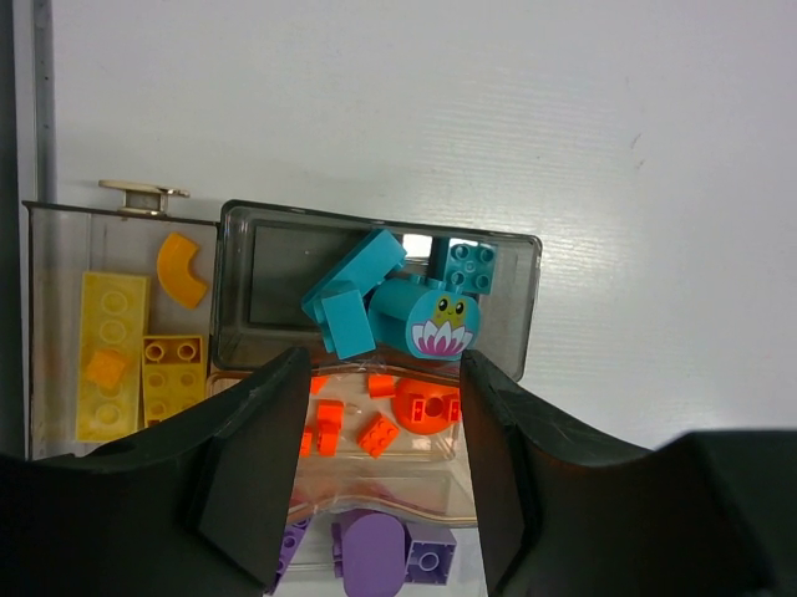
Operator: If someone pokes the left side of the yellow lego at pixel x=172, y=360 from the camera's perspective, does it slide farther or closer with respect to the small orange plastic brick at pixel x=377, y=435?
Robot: closer
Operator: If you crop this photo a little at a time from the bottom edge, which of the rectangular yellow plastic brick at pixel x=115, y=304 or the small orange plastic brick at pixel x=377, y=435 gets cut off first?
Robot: the small orange plastic brick
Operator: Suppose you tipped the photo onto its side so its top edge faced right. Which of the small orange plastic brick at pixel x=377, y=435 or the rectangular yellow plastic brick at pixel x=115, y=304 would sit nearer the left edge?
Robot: the small orange plastic brick
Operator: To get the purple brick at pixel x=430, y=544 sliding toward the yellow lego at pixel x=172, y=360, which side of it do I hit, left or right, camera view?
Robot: right
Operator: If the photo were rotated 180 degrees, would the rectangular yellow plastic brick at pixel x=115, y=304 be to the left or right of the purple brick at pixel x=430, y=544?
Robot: right
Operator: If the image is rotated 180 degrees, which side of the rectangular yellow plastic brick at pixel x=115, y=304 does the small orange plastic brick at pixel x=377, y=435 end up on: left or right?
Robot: left
